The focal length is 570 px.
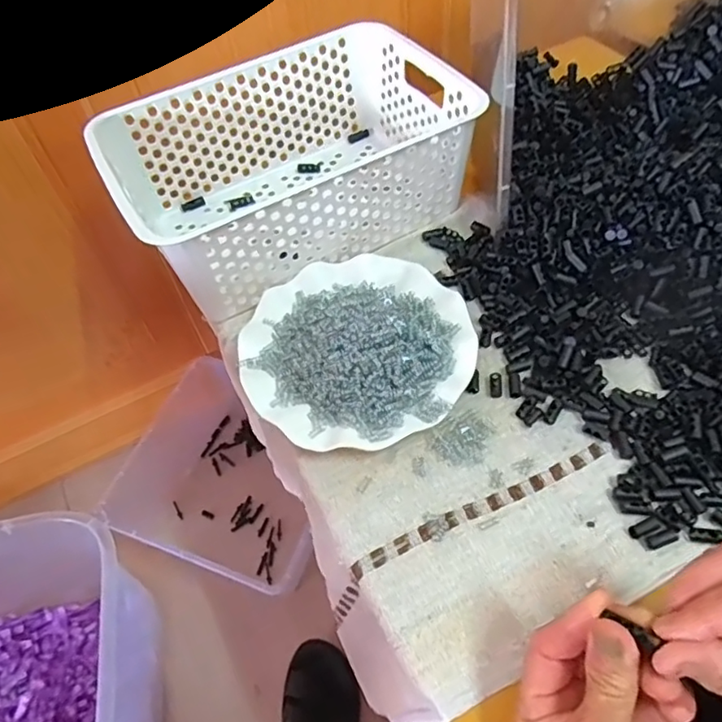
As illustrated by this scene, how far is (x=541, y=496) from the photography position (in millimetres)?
394

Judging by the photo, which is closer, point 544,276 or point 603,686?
point 603,686

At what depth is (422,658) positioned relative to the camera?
1.120 ft

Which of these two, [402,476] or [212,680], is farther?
[212,680]

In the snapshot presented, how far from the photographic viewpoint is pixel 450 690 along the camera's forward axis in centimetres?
33.1

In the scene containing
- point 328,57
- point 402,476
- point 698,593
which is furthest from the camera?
point 328,57

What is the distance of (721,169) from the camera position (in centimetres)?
45.9

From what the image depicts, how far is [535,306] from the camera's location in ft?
1.524

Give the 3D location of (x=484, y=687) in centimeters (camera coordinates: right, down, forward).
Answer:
(7.1, 18.8, 33.0)

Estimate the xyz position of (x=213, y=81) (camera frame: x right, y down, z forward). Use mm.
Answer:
(-139, -263, 538)

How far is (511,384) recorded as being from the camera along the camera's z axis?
0.441 m

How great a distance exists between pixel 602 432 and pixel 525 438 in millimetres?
53

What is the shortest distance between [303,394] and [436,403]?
100mm

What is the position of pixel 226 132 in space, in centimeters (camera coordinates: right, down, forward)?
(-13.5, -22.9, 57.4)

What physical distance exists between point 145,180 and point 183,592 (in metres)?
0.575

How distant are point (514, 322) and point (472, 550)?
18.8cm

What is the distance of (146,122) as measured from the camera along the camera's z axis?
0.530 meters

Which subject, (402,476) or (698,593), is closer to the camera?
(698,593)

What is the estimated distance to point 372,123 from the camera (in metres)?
0.636

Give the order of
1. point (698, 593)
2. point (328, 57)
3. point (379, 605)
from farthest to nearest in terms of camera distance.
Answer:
point (328, 57), point (379, 605), point (698, 593)

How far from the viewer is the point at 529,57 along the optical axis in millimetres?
533

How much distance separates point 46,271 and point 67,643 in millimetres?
511

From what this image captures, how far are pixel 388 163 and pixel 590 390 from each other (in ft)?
0.778
